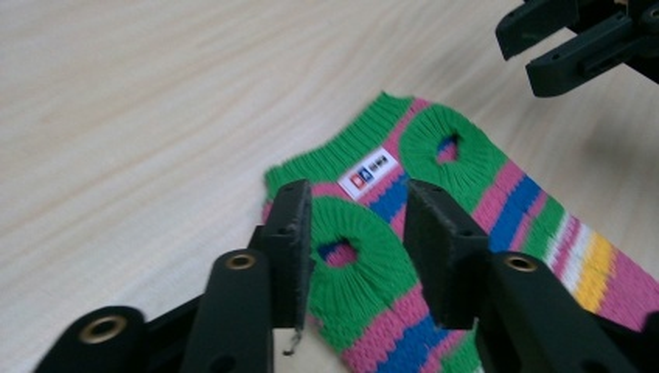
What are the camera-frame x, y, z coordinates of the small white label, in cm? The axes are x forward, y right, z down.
(19.0, 2.0, -0.7)
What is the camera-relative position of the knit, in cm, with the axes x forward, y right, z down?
(21.5, 5.9, -2.8)
